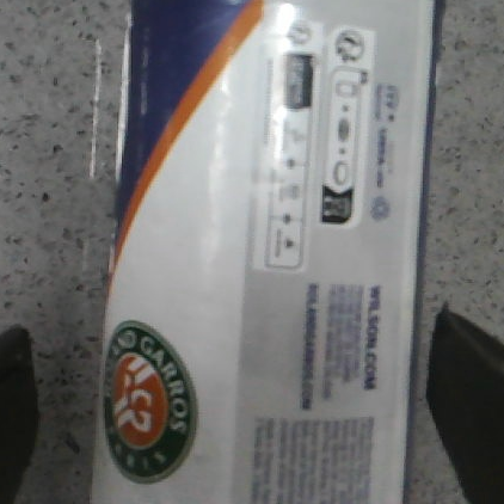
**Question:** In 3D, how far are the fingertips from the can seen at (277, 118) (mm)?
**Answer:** Around 50 mm

